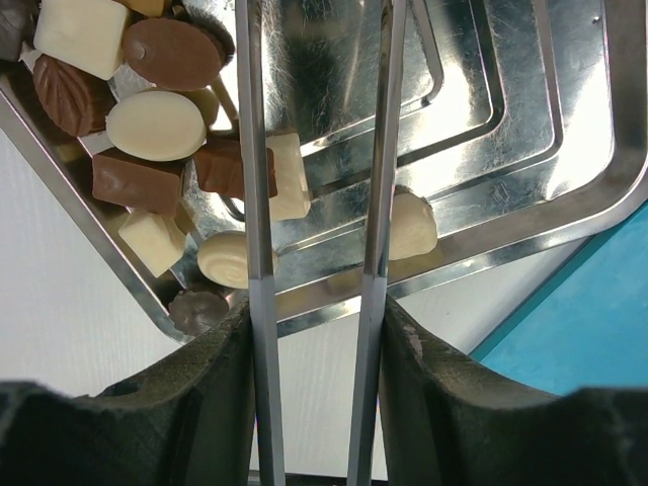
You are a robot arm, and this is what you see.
Prompt: Scanning sideways across the image, starting from which edge, left or right, would the tray located at (539, 110) turn up sooner?
Response: right

Prompt: Would pulling the tray located at (539, 110) to the left bring it closer to the centre of the photo?
Response: yes

